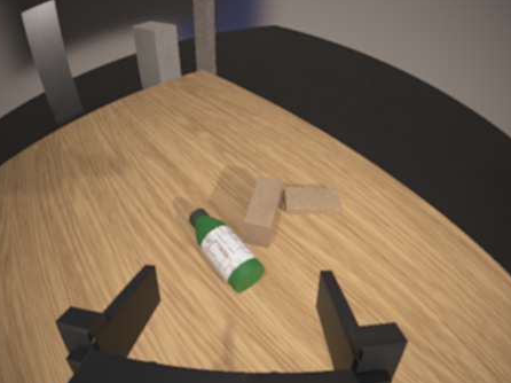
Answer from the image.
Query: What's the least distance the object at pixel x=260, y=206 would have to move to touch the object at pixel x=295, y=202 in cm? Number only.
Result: 0.8
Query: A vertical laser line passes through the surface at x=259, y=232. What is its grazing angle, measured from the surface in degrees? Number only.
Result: 0
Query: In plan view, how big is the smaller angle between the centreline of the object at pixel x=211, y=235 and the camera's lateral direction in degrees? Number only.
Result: 52
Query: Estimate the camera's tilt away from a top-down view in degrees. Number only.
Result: 44
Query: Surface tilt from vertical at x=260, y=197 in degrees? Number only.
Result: 90
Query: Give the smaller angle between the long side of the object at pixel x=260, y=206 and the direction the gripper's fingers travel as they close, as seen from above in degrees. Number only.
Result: 78
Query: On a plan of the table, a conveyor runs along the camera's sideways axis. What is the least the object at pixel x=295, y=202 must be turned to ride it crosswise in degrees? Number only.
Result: 88
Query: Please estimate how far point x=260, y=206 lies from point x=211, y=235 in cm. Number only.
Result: 7.8
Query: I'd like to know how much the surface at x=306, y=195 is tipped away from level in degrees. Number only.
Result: 0
